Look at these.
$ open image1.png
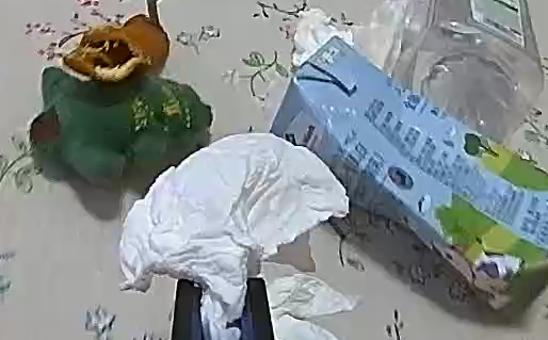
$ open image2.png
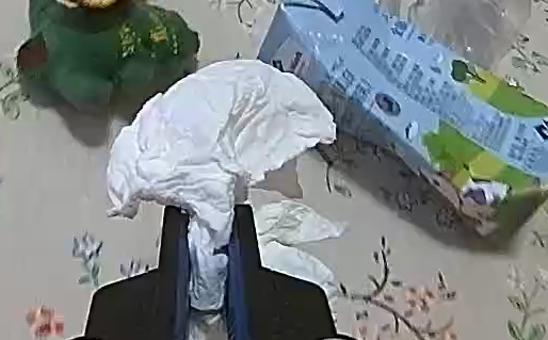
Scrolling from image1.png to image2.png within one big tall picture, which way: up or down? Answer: down
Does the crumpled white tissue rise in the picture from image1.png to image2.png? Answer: yes
